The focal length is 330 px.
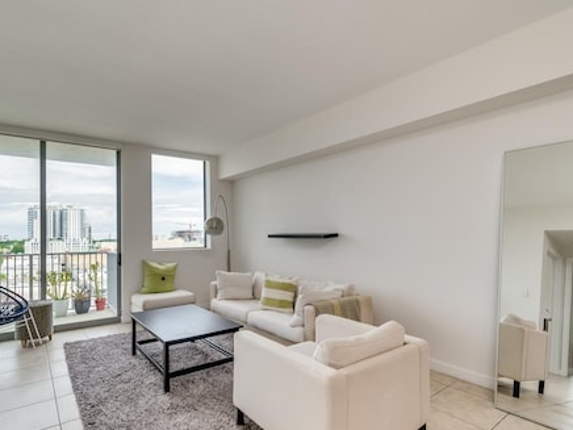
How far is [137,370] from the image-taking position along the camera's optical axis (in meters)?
2.88

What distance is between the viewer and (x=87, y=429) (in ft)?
6.48

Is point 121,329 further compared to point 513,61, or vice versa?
point 121,329

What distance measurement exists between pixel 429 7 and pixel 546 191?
1589 millimetres

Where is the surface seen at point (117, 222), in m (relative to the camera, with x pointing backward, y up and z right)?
(-4.76, -0.13, -2.57)

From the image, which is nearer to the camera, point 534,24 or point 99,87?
point 534,24

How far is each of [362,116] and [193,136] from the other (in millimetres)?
2369

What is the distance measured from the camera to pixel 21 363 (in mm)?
2996

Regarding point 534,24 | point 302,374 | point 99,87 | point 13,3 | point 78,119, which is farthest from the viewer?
point 78,119

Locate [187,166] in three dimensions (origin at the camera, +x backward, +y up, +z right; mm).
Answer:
(-5688, 837, -1765)

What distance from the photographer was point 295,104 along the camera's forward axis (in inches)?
143

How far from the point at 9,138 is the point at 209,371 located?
390cm

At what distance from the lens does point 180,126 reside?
4.19m

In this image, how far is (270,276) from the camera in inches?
161

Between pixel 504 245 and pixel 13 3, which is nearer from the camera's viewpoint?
pixel 13 3

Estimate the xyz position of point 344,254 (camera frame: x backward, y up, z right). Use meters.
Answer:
(-4.01, -0.49, 0.69)

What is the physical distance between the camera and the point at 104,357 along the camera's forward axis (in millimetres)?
3162

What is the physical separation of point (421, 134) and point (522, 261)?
143 centimetres

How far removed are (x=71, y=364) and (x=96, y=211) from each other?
2.36 meters

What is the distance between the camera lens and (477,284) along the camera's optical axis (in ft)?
9.61

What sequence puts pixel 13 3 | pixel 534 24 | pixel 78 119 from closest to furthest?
pixel 13 3
pixel 534 24
pixel 78 119

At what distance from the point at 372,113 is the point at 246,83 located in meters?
1.26

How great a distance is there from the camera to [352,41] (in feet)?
8.24
